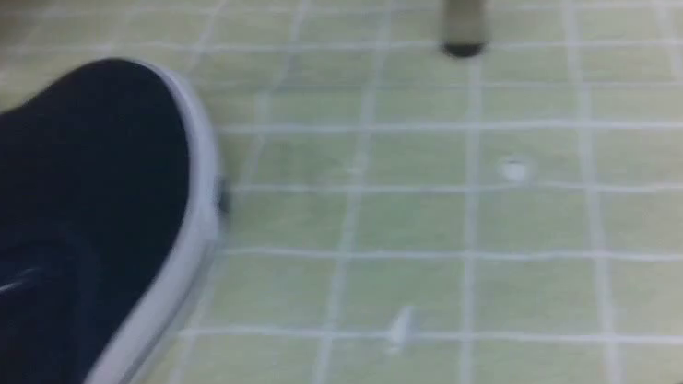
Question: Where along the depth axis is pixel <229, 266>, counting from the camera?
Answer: About 31.7 centimeters

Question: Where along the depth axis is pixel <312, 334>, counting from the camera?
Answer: About 28.7 centimeters

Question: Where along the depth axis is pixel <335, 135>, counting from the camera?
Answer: About 37.5 centimeters

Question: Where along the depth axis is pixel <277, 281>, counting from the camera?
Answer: About 30.8 centimeters

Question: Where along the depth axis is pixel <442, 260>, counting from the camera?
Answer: About 30.9 centimeters

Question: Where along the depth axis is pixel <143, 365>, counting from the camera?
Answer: About 28.0 centimeters

